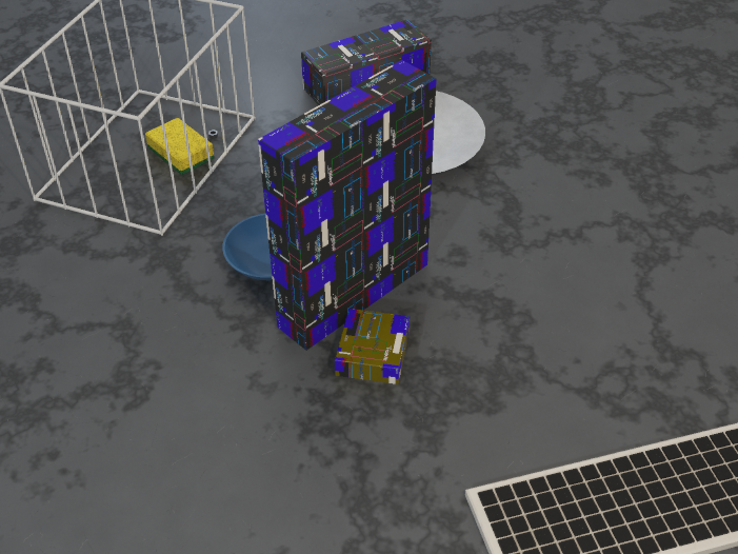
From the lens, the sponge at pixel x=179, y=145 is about 144.2 centimetres away.
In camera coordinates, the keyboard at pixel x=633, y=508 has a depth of 102.0 centimetres.
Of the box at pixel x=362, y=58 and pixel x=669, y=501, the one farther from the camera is the box at pixel x=362, y=58.
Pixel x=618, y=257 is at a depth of 130.9 centimetres.
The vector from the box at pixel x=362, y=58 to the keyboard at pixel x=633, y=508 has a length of 81.5 centimetres.
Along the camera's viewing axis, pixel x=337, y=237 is 112.0 centimetres out.
